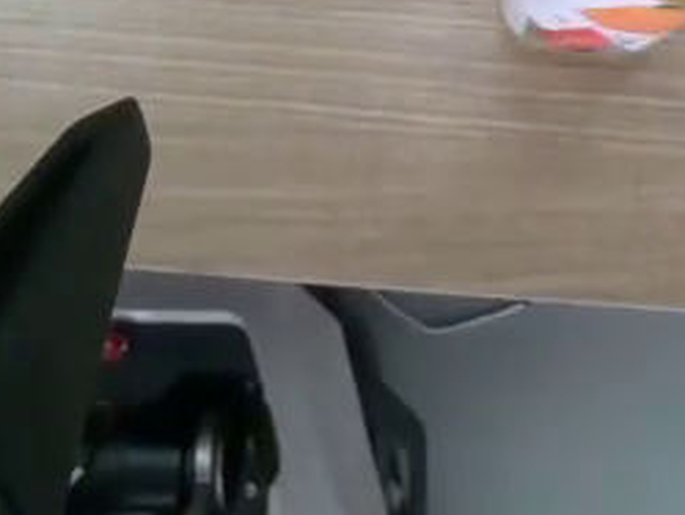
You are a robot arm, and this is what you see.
At what distance from the camera does the spot at 477,455 appear in millimeters? Use a full sentence. -> In camera coordinates, the spot at 477,455 has a depth of 1098mm.
the depth at the spot at 504,125 in millimeters? Use a full sentence. -> From where the picture was taken, the spot at 504,125 is about 338mm away.
How far away from the viewer does the spot at 573,439 sit in millimeters? Use a full sentence. -> The z-distance from the camera to the spot at 573,439 is 1084mm.
